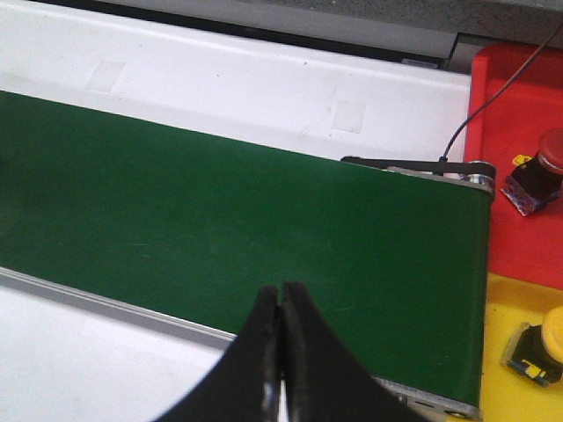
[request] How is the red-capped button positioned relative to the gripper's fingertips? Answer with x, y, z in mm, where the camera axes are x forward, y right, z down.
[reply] (216, 205, -78)
